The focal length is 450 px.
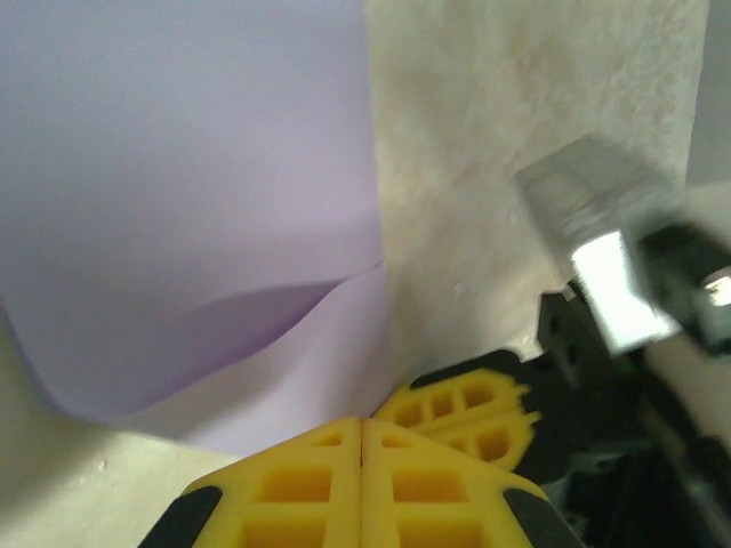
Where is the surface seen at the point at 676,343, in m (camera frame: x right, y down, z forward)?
(0.080, 0.016, 0.112)

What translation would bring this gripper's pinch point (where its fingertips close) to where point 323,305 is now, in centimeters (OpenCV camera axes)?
(-1.1, -2.6, 4.0)

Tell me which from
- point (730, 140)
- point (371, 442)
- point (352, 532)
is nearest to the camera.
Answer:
point (352, 532)

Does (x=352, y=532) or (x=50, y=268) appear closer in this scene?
(x=352, y=532)

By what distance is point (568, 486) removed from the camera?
0.11 m

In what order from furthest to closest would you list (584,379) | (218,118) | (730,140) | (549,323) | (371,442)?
(730,140)
(549,323)
(584,379)
(218,118)
(371,442)

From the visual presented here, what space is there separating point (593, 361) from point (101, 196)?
0.14 metres

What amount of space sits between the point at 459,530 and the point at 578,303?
118 mm

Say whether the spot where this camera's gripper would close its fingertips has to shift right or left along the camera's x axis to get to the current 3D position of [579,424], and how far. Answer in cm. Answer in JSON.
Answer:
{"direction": "right", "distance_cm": 5.8}

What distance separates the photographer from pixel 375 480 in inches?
2.62

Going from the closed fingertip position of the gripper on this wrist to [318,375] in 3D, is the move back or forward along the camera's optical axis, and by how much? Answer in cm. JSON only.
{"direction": "forward", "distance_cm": 4.3}

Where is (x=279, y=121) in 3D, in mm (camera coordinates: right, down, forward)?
(-20, -39, 113)

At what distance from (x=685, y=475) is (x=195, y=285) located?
0.410 ft

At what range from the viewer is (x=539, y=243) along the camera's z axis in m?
0.24

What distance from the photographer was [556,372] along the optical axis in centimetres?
13.7

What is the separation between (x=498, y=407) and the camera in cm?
13.3

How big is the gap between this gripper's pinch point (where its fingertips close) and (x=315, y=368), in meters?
0.04

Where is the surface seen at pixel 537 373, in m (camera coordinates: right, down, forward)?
(0.056, 0.030, 0.139)

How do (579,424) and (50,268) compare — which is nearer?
(50,268)

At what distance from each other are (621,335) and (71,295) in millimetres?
118

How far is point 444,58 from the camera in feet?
0.52

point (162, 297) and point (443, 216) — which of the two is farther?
point (443, 216)

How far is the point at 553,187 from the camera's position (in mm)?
105

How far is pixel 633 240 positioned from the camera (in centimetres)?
8.7

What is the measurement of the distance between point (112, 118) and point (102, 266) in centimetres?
2.9

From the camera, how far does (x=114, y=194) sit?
88 mm

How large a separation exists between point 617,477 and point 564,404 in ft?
0.07
